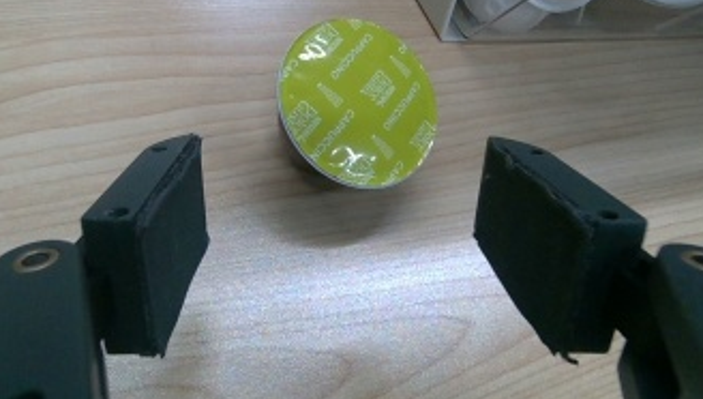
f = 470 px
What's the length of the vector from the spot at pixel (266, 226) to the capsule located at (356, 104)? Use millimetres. 48 millimetres
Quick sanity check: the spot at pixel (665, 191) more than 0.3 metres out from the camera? nope
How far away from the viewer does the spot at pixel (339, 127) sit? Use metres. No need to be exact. 0.13 metres
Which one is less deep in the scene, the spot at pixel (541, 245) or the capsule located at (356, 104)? the spot at pixel (541, 245)
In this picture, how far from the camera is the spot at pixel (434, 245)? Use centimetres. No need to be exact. 16 centimetres
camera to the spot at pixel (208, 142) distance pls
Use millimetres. 159 millimetres
